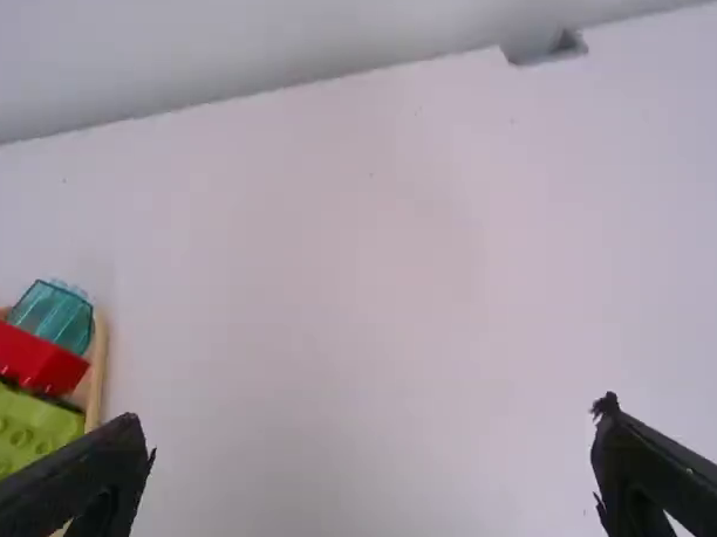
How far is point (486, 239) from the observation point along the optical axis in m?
0.29

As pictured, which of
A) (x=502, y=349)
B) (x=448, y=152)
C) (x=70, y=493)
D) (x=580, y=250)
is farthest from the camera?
(x=448, y=152)

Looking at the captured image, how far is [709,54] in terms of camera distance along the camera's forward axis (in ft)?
1.17

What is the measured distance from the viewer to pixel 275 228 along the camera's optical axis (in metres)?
0.31

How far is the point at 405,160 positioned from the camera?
1.089 feet

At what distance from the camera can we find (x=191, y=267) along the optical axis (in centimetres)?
30.5

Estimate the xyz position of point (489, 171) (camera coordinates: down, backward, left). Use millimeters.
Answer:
(-68, -320, -92)

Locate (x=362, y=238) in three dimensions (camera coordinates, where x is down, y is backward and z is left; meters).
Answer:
(-0.020, -0.302, -0.003)

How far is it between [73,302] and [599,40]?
43.9 cm

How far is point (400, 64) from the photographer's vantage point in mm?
390

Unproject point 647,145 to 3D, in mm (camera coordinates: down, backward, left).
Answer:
(-87, -317, -205)

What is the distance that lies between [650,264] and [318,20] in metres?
0.30

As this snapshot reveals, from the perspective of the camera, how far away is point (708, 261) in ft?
0.89

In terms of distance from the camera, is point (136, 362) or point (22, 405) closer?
point (22, 405)

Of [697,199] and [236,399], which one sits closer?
[236,399]

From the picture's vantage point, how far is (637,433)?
79mm

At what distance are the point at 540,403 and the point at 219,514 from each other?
17.6cm

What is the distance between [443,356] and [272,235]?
13.9 cm

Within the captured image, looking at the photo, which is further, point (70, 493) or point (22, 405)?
point (22, 405)

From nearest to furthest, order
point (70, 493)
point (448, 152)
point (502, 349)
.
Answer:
point (70, 493) < point (502, 349) < point (448, 152)

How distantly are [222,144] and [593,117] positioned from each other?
283mm

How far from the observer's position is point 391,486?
0.23 meters

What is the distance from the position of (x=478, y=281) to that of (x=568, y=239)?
2.61 inches
